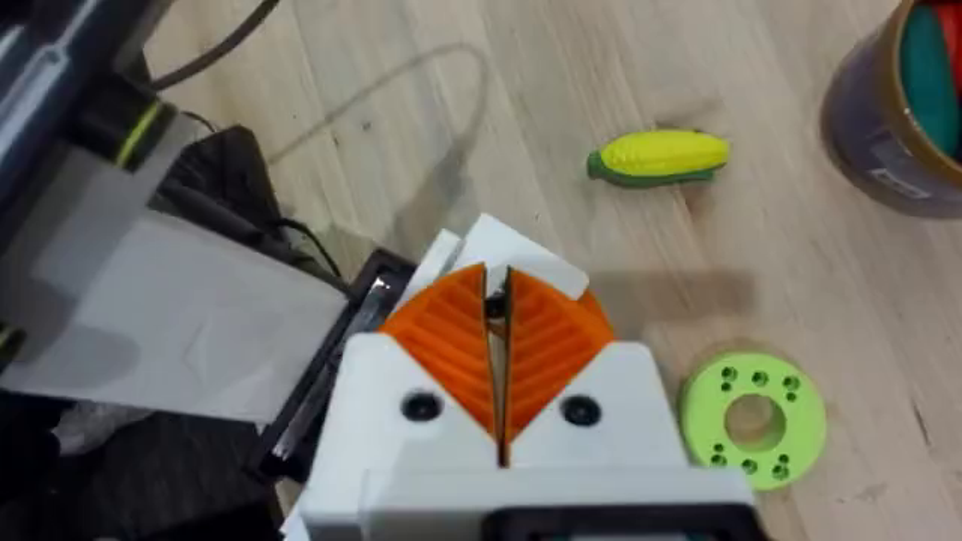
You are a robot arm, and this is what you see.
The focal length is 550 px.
| lens-to-yellow corn cob near x=662, y=154 distance | 0.348 m |
| the yellow corn cob near x=662, y=154 longest visible dimension | 0.089 m |
| the yellow corn cob near x=662, y=154 aperture needed | 0.036 m |
| depth of the bucket near x=886, y=120 | 0.286 m |
